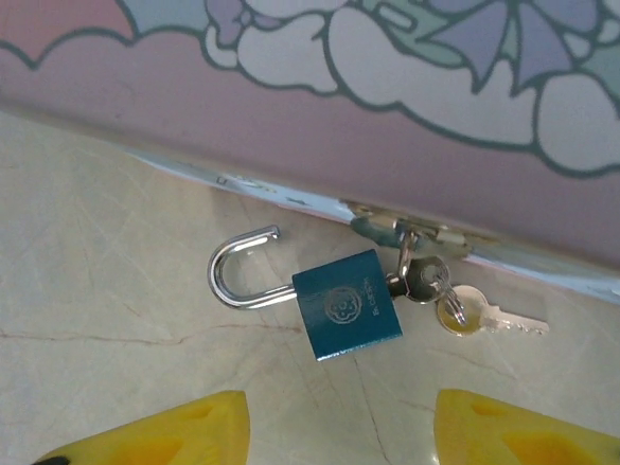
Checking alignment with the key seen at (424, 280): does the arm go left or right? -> Right
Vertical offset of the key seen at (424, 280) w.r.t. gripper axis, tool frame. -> 0.015 m up
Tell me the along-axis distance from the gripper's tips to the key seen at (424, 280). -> Roughly 0.034 m
